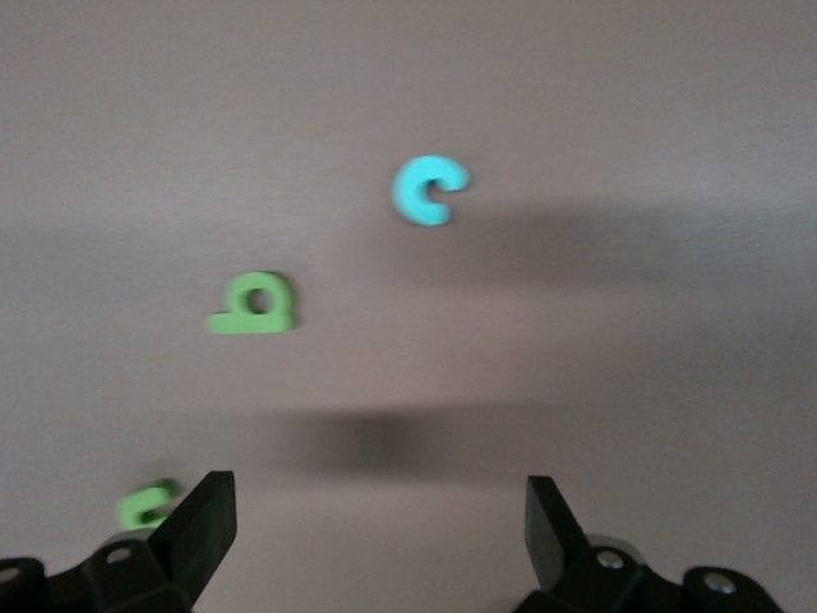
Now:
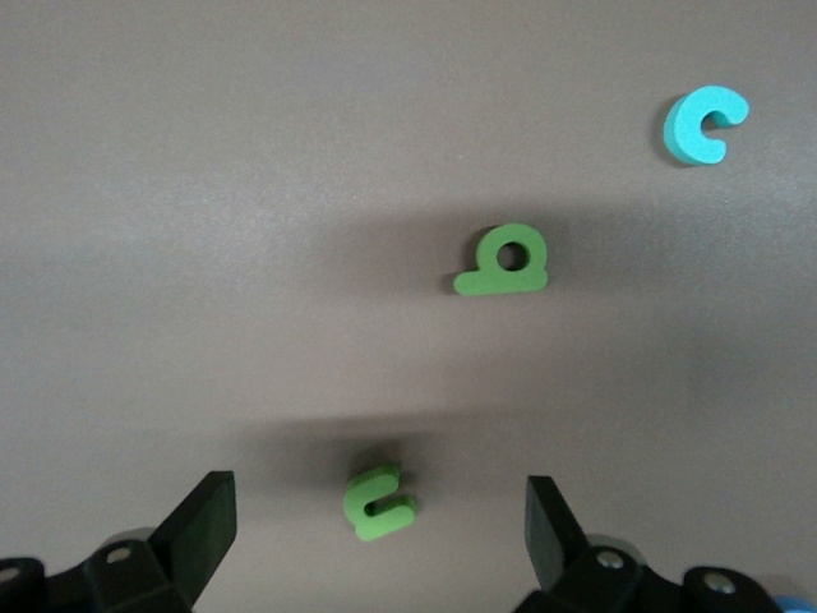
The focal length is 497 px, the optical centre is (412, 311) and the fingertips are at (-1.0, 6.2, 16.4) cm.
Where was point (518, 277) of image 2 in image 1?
[265, 320]
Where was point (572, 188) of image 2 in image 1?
[312, 242]
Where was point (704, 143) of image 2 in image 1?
[427, 206]
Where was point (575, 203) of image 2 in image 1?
[315, 256]
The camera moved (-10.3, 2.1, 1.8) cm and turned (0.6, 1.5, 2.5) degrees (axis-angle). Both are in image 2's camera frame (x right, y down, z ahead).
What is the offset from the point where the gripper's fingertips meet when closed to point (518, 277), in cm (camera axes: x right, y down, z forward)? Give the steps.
Match in image 1: (265, 320)
Lens distortion: small
Corrected for the turn = (265, 320) rotated by (-0.6, -1.5, -2.5) degrees = (251, 332)
Parallax in x = 251 - 518 = -267 px
Pixels from centre = 251 - 412 = -161 px
Depth = (focal length * move right - pixels from centre * move ahead) / parallax = (497 * (-10.3) - (-161) * 1.8) / (-267) = (-5119.1 - (-289.8)) / (-267) = -4829.3 / (-267) = 18.1 cm
Right of the camera = (x - centre x) * depth / focal length = (518 - 412) * 18.1 / 497 = 3.9 cm
Down from the camera = (y - centre y) * depth / focal length = (277 - 311) * 18.1 / 497 = -1.2 cm
From the fingertips = (right, down, depth) - fingertips = (3.9, -1.2, 18.1) - (-1.0, 6.2, 16.4) = (4.9, -7.4, 1.7) cm
Between the fingers? no
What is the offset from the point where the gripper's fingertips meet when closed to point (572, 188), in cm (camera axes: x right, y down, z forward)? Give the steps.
Match in image 1: (312, 242)
Lens distortion: small
Corrected for the turn = (312, 242) rotated by (-0.6, -1.5, -2.5) degrees = (296, 252)
Parallax in x = 296 - 572 = -276 px
Pixels from centre = 296 - 412 = -116 px
Depth = (focal length * move right - pixels from centre * move ahead) / parallax = (497 * (-10.3) - (-116) * 1.8) / (-276) = (-5119.1 - (-208.8)) / (-276) = -4910.3 / (-276) = 17.8 cm
Right of the camera = (x - centre x) * depth / focal length = (572 - 412) * 17.8 / 497 = 5.7 cm
Down from the camera = (y - centre y) * depth / focal length = (188 - 311) * 17.8 / 497 = -4.4 cm
From the fingertips = (right, down, depth) - fingertips = (5.7, -4.4, 17.8) - (-1.0, 6.2, 16.4) = (6.7, -10.6, 1.4) cm
Between the fingers? no
